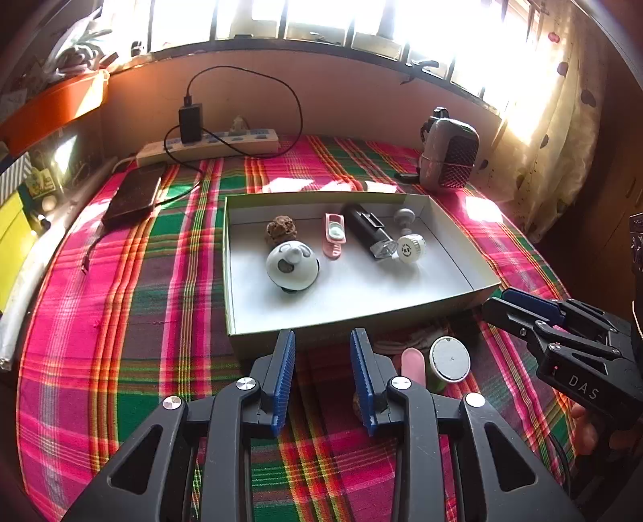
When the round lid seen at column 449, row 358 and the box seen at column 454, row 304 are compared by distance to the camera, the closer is the round lid.
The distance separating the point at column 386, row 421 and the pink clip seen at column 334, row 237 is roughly 167 mm.
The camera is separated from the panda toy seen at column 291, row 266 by 187 mm.
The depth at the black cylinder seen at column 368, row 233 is 233 mm.
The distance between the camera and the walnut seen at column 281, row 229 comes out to 204 mm.
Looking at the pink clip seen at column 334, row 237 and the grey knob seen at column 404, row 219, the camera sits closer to the pink clip.
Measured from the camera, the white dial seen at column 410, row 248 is 226 mm away.
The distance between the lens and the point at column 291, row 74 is 375 mm.
